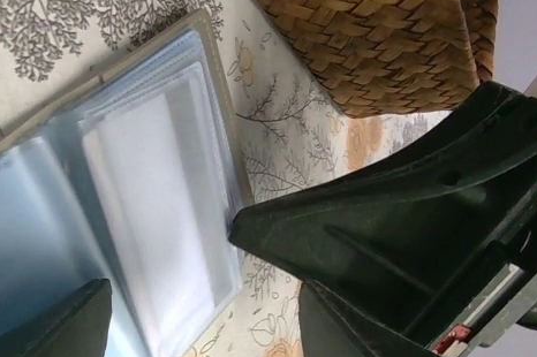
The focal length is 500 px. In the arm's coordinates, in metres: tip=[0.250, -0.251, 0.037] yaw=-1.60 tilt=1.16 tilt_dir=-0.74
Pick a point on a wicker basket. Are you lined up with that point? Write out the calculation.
Wicker basket: at (380, 8)
Going straight down, the gripper lands at: (153, 280)
Error right in the image ≈ 0.090 m
Error up in the image ≈ 0.101 m
Image right, in the arm's axes = (cos(yaw), sin(yaw)) = (cos(-1.60), sin(-1.60)) = (-0.029, -1.000)
Image up, in the arm's axes = (-sin(yaw), cos(yaw)) = (1.000, -0.029)
Move = error right × image right + error up × image up = 0.090 × (-0.029, -1.000) + 0.101 × (1.000, -0.029) = (0.098, -0.093) m
New position = tip + move = (0.250, -0.251) + (0.098, -0.093) = (0.348, -0.344) m
Length of the move = √(0.098² + (-0.093)²) = 0.135 m
Lined up (within 0.02 m)? 0.135 ≥ 0.02, so no
